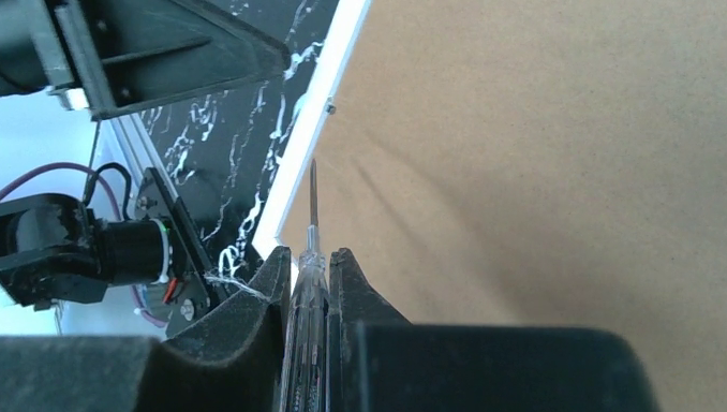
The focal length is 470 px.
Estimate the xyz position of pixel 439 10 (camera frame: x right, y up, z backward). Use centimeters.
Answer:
(3.3, 8.5, -20.2)

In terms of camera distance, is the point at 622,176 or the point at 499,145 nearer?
the point at 622,176

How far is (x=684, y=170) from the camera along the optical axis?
5.59 inches

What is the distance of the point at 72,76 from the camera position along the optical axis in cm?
19.7

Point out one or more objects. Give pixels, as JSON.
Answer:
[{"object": "thin clear-handled metal pick", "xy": [314, 209]}]

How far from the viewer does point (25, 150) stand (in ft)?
1.985

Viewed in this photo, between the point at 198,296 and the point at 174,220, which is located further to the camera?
the point at 174,220

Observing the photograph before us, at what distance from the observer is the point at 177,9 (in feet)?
0.665

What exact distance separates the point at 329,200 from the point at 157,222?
0.845 ft

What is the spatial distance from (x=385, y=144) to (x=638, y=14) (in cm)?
11.2

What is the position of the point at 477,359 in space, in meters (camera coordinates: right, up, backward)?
(0.008, -0.011, -0.033)

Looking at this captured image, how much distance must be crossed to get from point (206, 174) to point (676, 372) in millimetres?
358

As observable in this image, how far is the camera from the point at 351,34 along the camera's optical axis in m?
0.238

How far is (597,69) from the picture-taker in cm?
15.8

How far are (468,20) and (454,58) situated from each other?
0.051 feet

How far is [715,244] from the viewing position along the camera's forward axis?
137mm

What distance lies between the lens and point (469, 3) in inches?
7.56

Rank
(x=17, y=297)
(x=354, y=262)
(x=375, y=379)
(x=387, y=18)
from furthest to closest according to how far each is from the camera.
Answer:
(x=17, y=297) > (x=387, y=18) > (x=354, y=262) > (x=375, y=379)
